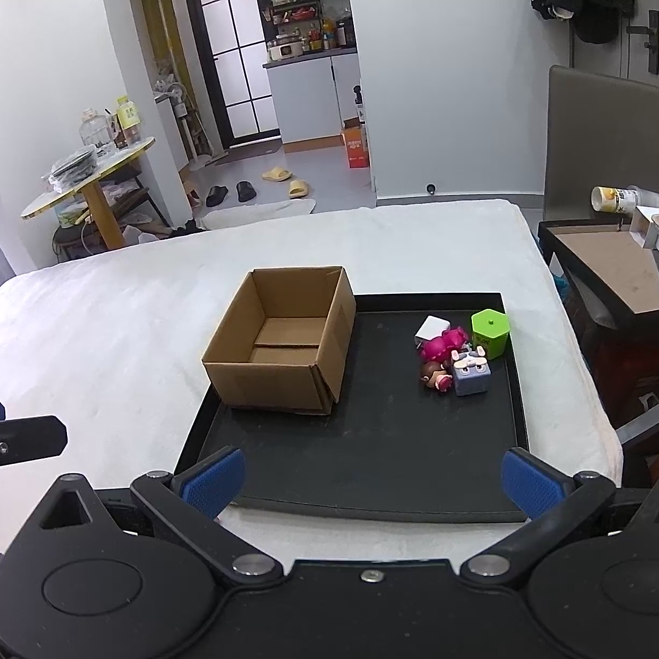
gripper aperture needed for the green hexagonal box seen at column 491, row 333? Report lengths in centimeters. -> About 5.1 cm
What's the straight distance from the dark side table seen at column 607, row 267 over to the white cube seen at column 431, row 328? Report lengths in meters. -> About 0.418 m
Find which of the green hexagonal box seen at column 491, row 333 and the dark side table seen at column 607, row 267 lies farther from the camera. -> The dark side table
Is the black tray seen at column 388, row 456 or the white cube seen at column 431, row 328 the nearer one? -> The black tray
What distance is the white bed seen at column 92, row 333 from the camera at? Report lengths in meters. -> About 0.721 m
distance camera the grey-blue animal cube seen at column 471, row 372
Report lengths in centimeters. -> About 47.5 cm
